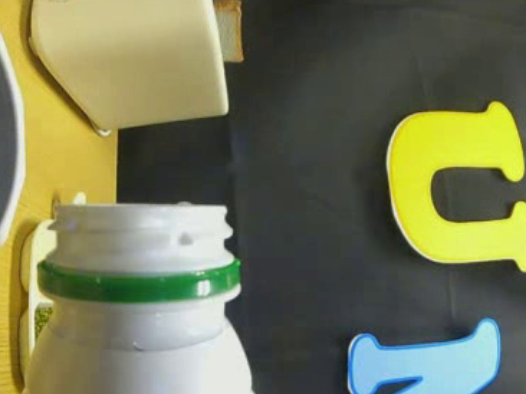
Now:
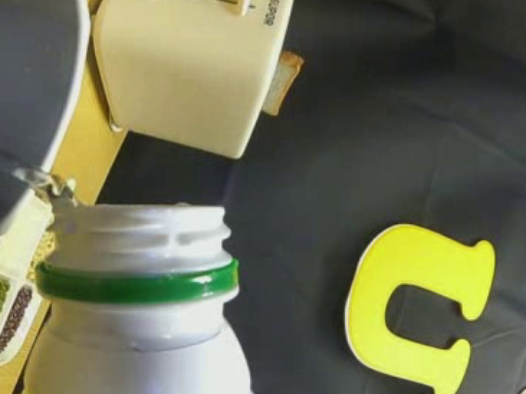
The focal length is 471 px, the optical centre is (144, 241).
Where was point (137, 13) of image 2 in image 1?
[66, 19]
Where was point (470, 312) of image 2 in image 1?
[514, 174]
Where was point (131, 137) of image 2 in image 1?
[122, 134]
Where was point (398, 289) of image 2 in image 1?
[436, 177]
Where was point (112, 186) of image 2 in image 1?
[124, 184]
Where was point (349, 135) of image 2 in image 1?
[321, 54]
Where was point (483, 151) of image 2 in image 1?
[451, 23]
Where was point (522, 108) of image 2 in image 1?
out of view
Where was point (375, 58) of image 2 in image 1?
out of view
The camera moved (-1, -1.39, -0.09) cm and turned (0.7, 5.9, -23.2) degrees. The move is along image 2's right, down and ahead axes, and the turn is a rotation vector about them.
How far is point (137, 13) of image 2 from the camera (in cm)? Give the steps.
Match in image 1: (66, 19)
Lens distortion: too large to triangulate
Depth ≈ 39.3 cm
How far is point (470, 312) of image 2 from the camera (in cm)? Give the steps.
Match in image 1: (514, 174)
Lens distortion: too large to triangulate
Depth ≈ 74.2 cm
